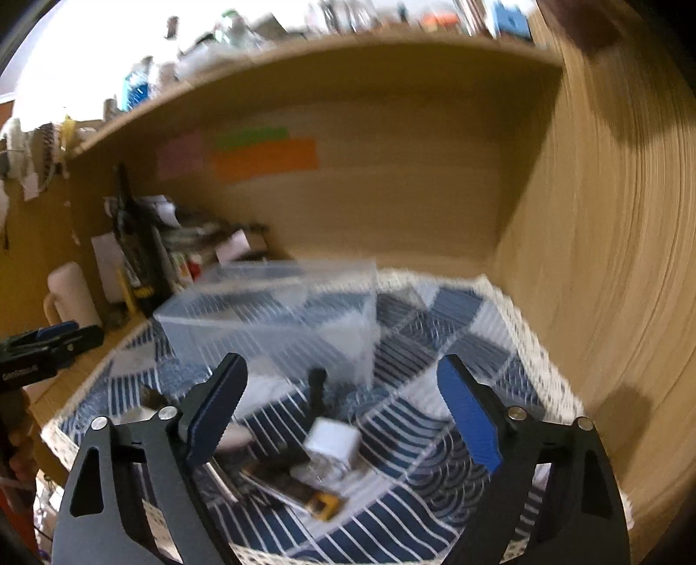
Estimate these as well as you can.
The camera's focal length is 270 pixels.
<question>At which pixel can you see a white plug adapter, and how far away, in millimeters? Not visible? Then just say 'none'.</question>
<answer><333, 441>, 172 millimetres</answer>
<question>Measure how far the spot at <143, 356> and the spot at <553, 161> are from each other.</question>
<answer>588 millimetres</answer>
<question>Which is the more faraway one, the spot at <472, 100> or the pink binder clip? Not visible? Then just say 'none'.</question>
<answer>none</answer>
